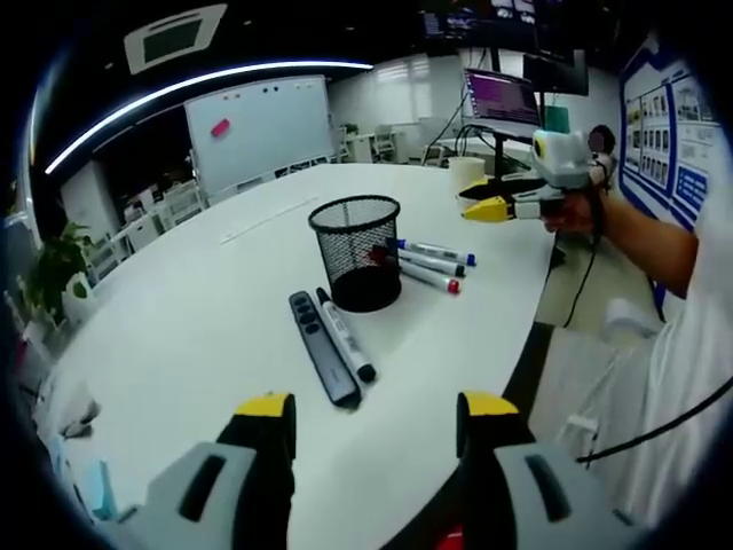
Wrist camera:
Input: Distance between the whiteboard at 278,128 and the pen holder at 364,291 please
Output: 1.403 meters
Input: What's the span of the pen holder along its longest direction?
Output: 0.129 meters
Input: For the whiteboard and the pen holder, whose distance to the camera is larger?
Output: The whiteboard
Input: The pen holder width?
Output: 0.071 meters
